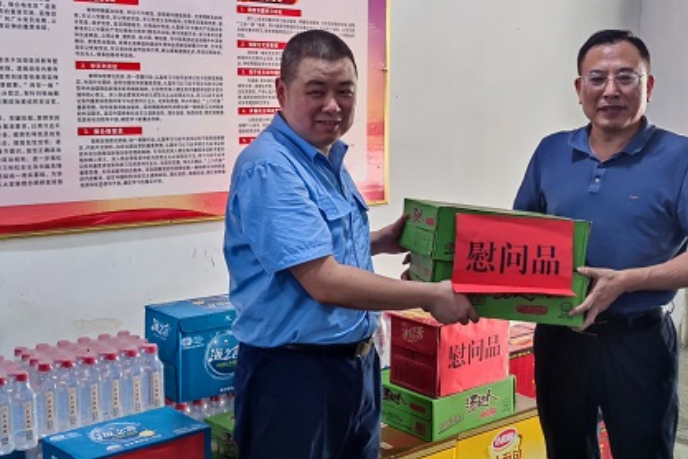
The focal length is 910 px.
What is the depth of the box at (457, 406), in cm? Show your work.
Endpoints: (382, 404), (515, 410)
Actual size ≈ 43.7 cm
Size in the image = √((515 - 382)² + (410 - 404)²) = 133 px
Depth = focal length · actual size / size in the image = 910 · 43.7 / 133 = 299.0 cm
